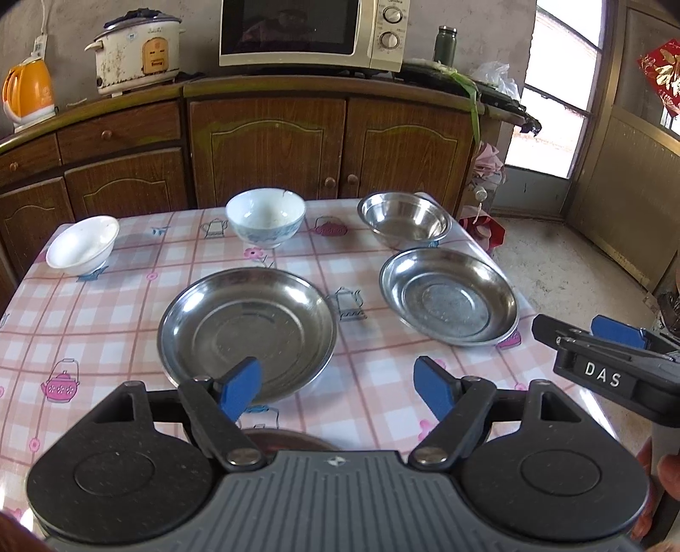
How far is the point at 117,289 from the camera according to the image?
0.41 m

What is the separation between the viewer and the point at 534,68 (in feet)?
3.84

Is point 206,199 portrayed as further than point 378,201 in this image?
Yes

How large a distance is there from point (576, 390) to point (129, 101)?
1.03 meters

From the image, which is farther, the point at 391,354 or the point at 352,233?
the point at 352,233

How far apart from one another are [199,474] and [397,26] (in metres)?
0.91

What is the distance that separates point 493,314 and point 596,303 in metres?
1.31

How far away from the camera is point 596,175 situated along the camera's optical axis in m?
1.51

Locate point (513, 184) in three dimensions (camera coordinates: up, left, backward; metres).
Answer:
(0.664, -1.082, -1.673)

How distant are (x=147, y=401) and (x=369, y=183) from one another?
819mm

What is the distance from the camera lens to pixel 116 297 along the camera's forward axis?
0.39 m

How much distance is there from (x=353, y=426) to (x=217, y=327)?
20.6 cm

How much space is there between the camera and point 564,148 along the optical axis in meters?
1.58

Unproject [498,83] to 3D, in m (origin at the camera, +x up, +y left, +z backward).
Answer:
(0.794, -0.610, -0.905)

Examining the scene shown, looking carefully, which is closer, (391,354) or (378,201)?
(391,354)

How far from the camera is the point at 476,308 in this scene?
0.44 meters

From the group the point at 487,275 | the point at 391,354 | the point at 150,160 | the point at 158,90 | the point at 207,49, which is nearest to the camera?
the point at 391,354

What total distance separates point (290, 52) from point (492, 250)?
107.6cm

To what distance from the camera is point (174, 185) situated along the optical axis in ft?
2.32

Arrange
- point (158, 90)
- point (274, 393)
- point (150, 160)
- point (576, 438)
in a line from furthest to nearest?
1. point (150, 160)
2. point (158, 90)
3. point (274, 393)
4. point (576, 438)

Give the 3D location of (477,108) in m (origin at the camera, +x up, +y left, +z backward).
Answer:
(0.490, -0.373, -0.691)

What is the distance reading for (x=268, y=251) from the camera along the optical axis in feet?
1.68

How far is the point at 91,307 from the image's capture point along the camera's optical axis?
1.222 ft
